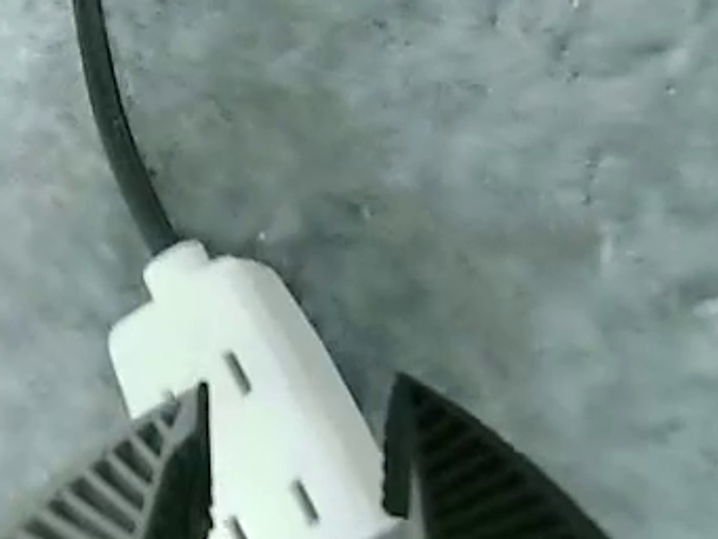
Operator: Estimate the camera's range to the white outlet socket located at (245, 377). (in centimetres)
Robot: 15.8 centimetres.
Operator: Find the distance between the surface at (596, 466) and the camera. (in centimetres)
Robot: 15.5 centimetres.
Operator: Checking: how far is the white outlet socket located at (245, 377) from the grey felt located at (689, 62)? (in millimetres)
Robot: 86 millimetres.
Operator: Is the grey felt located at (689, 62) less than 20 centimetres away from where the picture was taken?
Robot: Yes.
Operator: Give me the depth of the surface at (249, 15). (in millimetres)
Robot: 169 millimetres.
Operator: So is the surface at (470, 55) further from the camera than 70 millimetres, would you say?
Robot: Yes.
